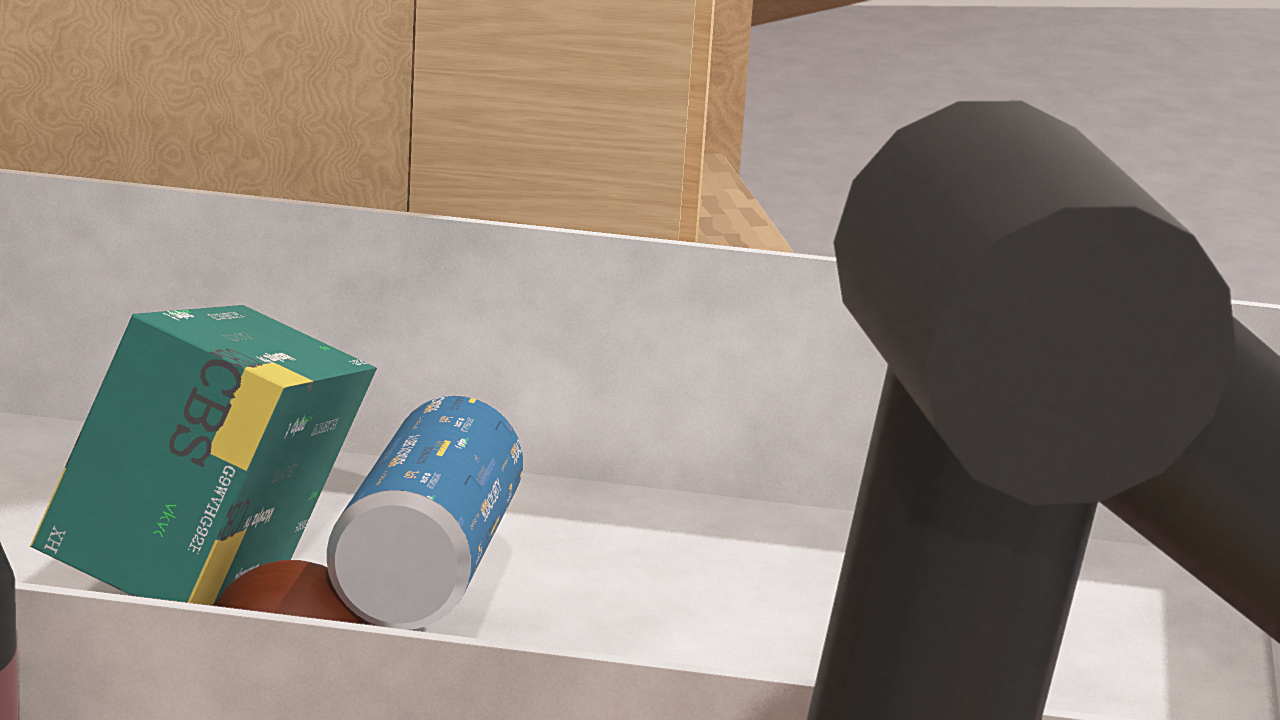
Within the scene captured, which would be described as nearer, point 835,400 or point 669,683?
point 669,683

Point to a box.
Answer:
[201,452]

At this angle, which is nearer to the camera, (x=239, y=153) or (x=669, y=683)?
(x=669, y=683)

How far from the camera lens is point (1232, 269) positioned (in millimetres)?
4444

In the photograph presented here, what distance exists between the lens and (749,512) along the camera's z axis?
1323 millimetres

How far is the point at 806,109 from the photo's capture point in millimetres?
5081

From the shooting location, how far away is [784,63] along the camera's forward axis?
5340mm

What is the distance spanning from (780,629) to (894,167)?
0.576 meters

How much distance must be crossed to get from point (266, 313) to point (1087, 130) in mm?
3862

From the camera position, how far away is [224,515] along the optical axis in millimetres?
1071

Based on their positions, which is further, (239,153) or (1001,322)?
(239,153)

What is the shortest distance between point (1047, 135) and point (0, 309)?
802 mm

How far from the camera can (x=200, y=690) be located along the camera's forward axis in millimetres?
954

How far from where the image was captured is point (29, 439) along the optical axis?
1.349 m

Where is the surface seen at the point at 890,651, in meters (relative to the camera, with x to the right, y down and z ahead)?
(0.056, 0.065, 0.659)

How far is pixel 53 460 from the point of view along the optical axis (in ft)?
4.359

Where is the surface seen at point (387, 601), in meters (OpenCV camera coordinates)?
(-0.091, 0.087, 1.075)

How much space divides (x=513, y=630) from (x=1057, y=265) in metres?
0.621
